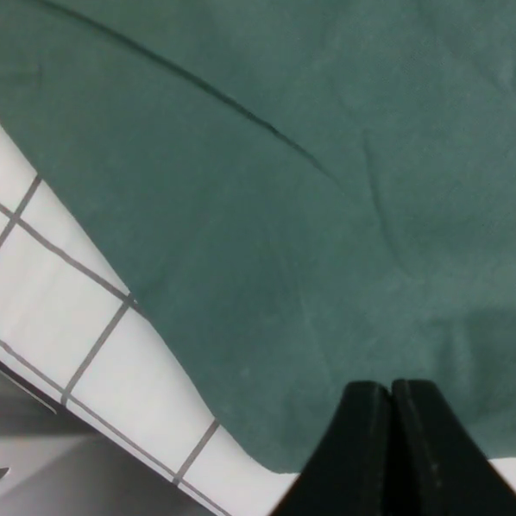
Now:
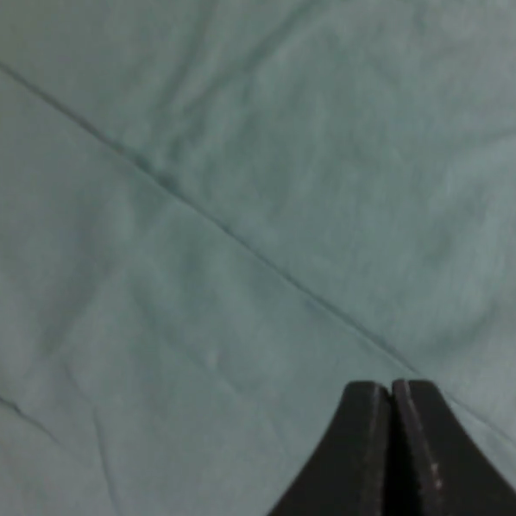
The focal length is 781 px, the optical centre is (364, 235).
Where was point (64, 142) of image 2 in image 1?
out of view
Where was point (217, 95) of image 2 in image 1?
out of view
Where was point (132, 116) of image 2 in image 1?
out of view
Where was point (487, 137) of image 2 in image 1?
out of view
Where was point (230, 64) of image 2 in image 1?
out of view
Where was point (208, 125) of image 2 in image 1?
out of view
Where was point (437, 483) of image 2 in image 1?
on the gripper
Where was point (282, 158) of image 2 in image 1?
out of view
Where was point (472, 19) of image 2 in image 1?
out of view
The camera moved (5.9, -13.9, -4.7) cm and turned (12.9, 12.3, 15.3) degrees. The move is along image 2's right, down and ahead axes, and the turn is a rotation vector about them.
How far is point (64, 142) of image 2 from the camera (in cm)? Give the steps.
Same point in image 1: out of view, so can't triangulate
Estimated depth ≈ 30.4 cm
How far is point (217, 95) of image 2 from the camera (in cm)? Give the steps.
Same point in image 1: out of view, so can't triangulate
Estimated depth ≈ 31.1 cm
